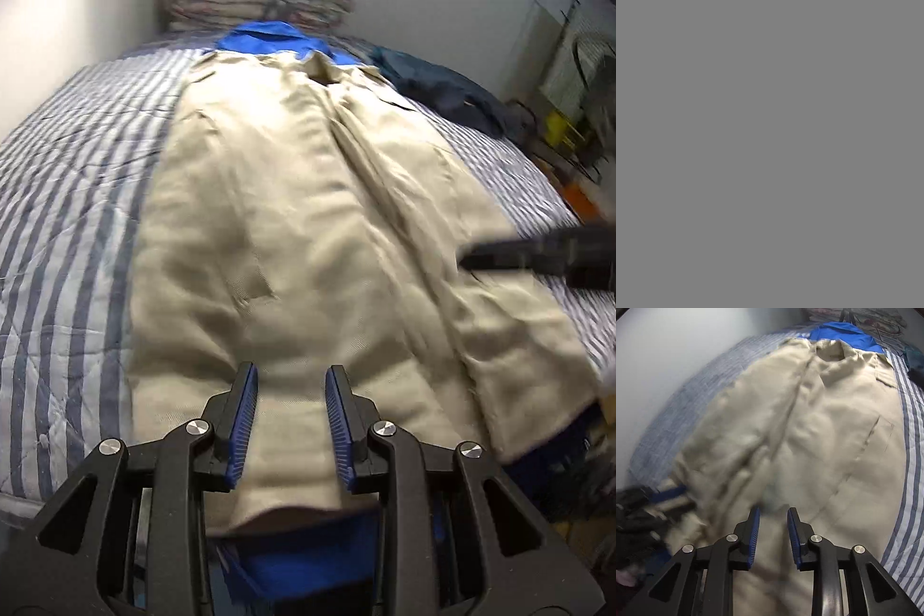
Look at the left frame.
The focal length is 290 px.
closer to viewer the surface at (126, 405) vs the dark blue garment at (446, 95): surface at (126, 405)
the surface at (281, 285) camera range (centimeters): 13.9
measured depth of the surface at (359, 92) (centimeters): 30.3
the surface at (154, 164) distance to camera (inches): 7.6
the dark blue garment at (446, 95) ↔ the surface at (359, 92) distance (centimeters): 27.0
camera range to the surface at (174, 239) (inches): 5.5
